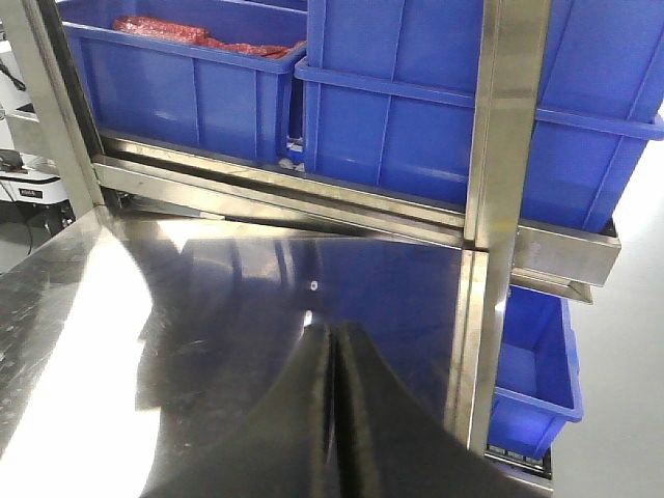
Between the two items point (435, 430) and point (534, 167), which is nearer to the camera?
point (435, 430)

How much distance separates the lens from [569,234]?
68.4cm

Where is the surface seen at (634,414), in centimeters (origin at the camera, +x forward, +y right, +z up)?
(139.8, 81.9, -49.1)

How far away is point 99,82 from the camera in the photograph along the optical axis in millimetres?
823

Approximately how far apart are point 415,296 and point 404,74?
0.955 ft

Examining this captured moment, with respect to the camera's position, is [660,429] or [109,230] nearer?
[109,230]

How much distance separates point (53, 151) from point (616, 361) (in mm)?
1578

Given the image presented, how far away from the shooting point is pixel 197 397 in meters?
0.484

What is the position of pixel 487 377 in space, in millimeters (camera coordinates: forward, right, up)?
(738, 223, -206)

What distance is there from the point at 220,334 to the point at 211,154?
13.40 inches

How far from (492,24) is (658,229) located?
2.019 metres

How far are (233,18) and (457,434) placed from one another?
882 mm

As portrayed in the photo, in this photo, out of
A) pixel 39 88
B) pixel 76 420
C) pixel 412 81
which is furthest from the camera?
pixel 39 88

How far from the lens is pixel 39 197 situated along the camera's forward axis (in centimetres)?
203.1

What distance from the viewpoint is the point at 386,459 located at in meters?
0.066

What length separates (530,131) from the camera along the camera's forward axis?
1.843 ft

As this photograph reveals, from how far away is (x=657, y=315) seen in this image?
67.45 inches

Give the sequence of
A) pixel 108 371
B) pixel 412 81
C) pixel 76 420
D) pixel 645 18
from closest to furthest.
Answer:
pixel 76 420, pixel 108 371, pixel 645 18, pixel 412 81

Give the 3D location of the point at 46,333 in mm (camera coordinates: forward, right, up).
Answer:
(567, -312, -110)

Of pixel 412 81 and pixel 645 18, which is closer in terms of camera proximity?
pixel 645 18

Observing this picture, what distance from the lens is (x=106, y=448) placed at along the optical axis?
0.442 meters

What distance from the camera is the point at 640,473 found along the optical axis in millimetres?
1258

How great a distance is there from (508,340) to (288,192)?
82.7 cm
